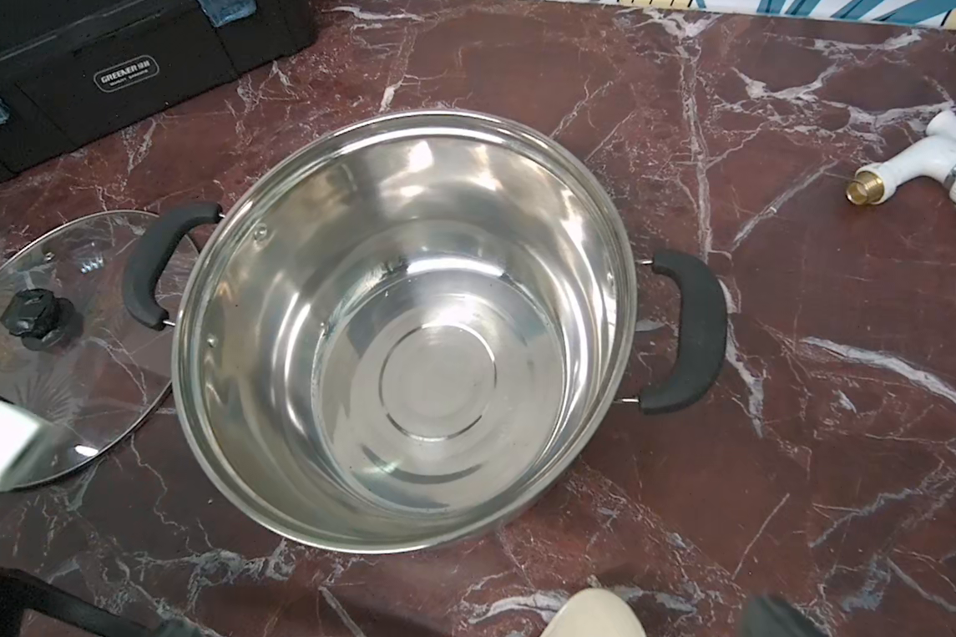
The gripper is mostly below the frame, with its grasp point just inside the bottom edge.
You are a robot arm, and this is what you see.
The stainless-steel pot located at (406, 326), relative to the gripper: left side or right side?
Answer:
left
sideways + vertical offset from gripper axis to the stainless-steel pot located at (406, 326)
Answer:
left: 0.050 meters, then down: 0.120 meters
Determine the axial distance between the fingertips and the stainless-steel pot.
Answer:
0.321 meters
